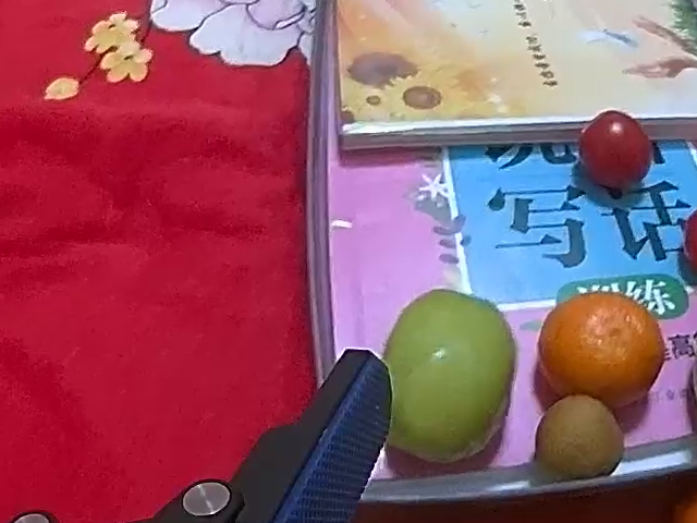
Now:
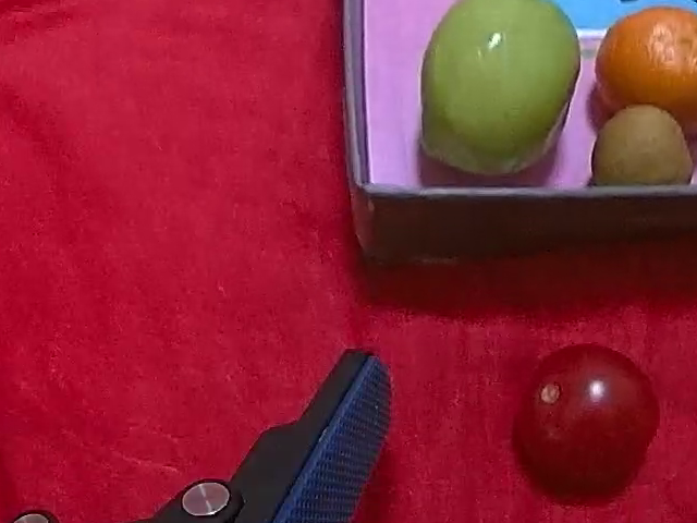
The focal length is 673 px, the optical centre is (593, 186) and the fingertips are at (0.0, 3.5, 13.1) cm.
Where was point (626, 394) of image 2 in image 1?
out of view
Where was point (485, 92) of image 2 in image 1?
[433, 399]
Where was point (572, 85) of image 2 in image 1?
[511, 381]
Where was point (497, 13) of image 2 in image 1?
[443, 323]
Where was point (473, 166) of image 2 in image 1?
[429, 456]
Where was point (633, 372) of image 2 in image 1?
out of view
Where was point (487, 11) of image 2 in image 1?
[434, 321]
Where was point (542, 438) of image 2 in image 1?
out of view
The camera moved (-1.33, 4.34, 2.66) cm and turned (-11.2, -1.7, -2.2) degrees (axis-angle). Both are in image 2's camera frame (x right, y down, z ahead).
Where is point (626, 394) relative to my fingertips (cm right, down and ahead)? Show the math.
Same point in image 1: out of view, so can't triangulate
Depth by eye: about 14.2 cm
Right of the camera = (x - centre x) * depth / focal length = (626 - 593) * 14.2 / 673 = 0.7 cm
Down from the camera = (y - centre y) * depth / focal length = (394 - 186) * 14.2 / 673 = 4.4 cm
Offset = (right, down, depth) - fingertips = (0.7, 4.4, 14.2) - (0.0, 3.5, 13.1) = (0.7, 0.9, 1.1) cm
Would closing now pinch that exact spot? maybe
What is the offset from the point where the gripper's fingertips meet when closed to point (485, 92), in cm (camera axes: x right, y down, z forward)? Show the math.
Same point in image 1: (433, 399)
Lens distortion: too large to triangulate
Depth by eye: about 14.8 cm
Right of the camera = (x - centre x) * depth / focal length = (485 - 593) * 14.8 / 673 = -2.4 cm
Down from the camera = (y - centre y) * depth / focal length = (92 - 186) * 14.8 / 673 = -2.1 cm
Offset = (right, down, depth) - fingertips = (-2.4, -2.1, 14.8) - (0.0, 3.5, 13.1) = (-2.4, -5.6, 1.7) cm
Would closing now pinch that exact spot? no
